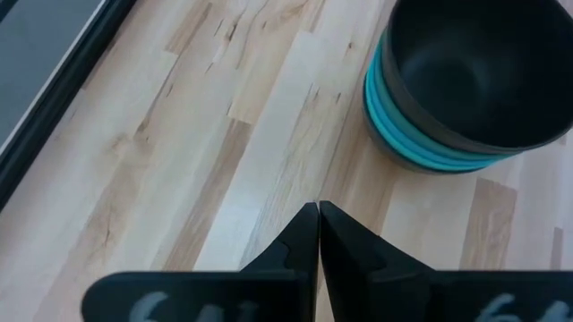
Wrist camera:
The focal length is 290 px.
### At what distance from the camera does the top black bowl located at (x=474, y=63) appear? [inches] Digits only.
11.4

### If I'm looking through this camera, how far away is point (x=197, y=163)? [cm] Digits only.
33.5

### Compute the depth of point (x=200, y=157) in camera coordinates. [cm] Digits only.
33.7

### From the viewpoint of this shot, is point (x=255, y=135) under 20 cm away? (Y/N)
N.

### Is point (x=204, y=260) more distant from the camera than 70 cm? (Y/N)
N.

